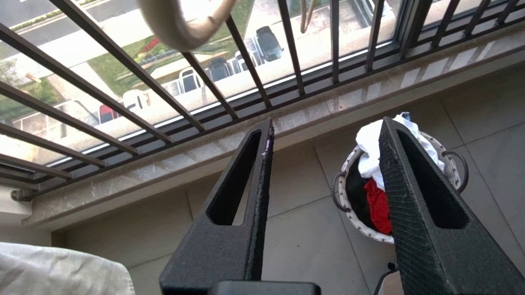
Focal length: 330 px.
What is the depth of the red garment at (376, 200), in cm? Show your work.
True span ≈ 18.7 cm
Edges: (372, 179), (384, 233)
Apparent span = √((384 - 372)² + (233 - 179)²) = 55 px
Distance from the camera = focal length × true span / apparent span = 330 × 18.7 / 55 = 112.2 cm
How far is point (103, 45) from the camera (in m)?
0.720
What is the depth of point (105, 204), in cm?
136.2
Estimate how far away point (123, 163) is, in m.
1.266
